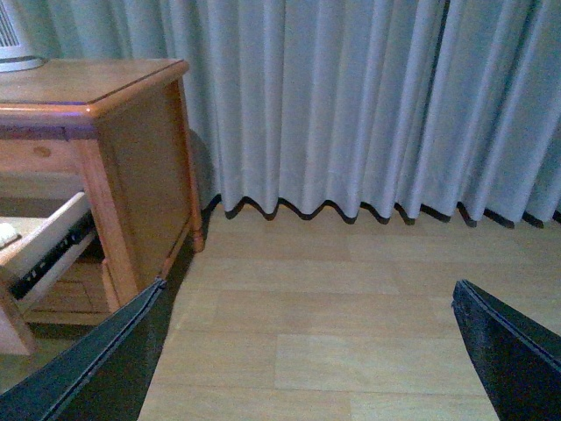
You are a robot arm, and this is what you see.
1. Does the bottle at [8, 234] fall at a range of less than 23 cm from the camera?
(1) No (2) Yes
1
2. Can you tell how far the surface at [229, 215] is from the camera?
(1) 82.7 cm (2) 166.1 cm (3) 117.2 cm (4) 58.3 cm
3
3. For this image, determine the depth of the surface at [521, 26].
(1) 155.1 cm (2) 86.3 cm (3) 48.0 cm
2
4. 150 cm: is the surface at [241, 403] farther than that from the camera?
(1) No (2) Yes
1
